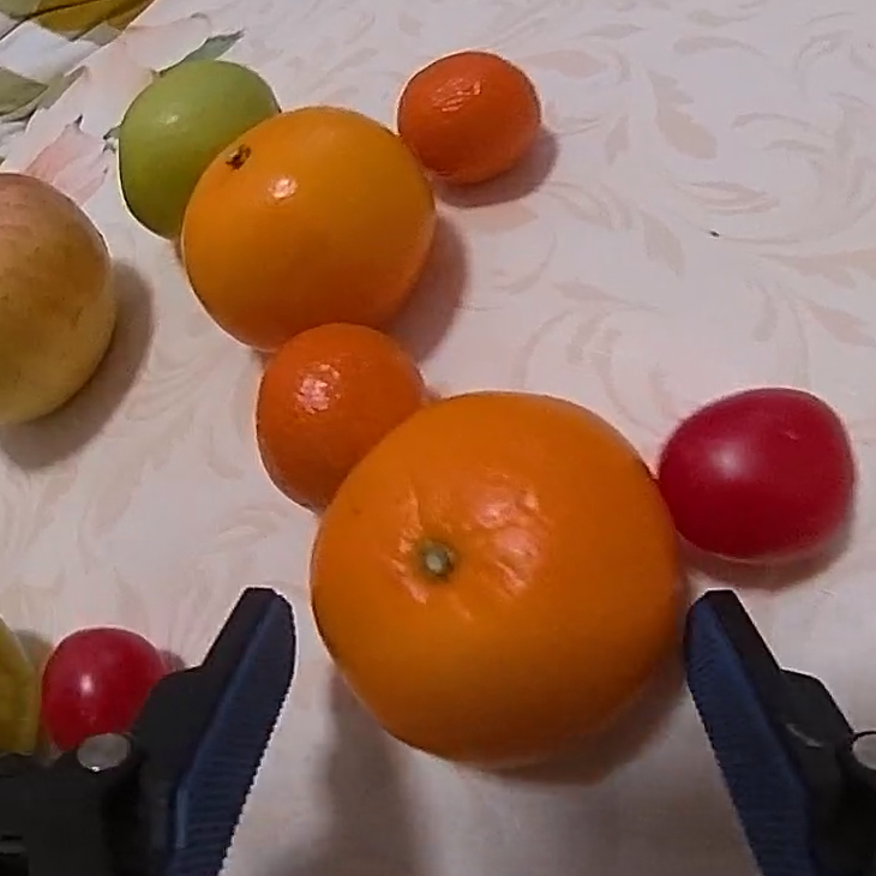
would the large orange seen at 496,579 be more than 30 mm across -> Yes
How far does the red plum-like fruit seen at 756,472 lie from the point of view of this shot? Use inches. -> 4.3 in
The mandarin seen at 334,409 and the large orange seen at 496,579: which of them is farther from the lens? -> The mandarin
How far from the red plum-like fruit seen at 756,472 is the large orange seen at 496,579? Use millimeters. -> 45 mm
